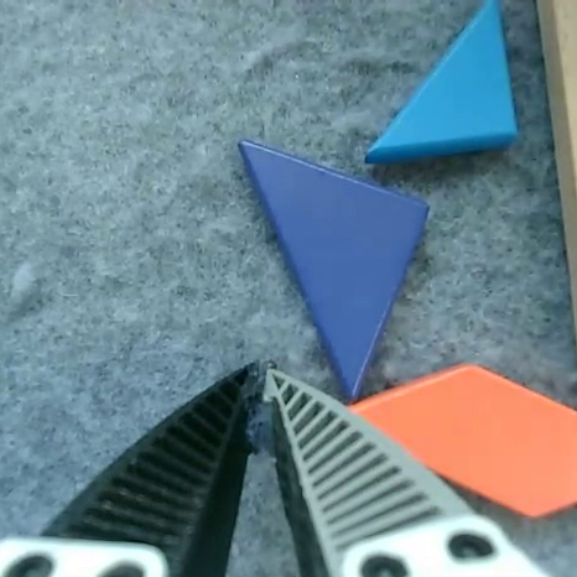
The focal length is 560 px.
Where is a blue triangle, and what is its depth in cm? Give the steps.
Position in the image: (349, 234)
Endpoints: (293, 272), (426, 213)
Size in the image = sqrt((426 - 293)^2 + (272 - 213)^2) = 145 px
Physical size: about 3.3 cm
Depth = focal length * physical size / size in the image = 560 * 3.3 / 145 = 12.7 cm
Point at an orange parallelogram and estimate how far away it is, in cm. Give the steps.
Position in the image: (507, 442)
Endpoints: (487, 497), (534, 393)
Size in the image = sqrt((534 - 487)^2 + (497 - 393)^2) = 114 px
Physical size: about 2.4 cm
Depth = focal length * physical size / size in the image = 560 * 2.4 / 114 = 11.8 cm
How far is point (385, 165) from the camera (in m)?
0.14
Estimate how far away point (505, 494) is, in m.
0.12
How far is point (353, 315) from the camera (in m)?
0.12
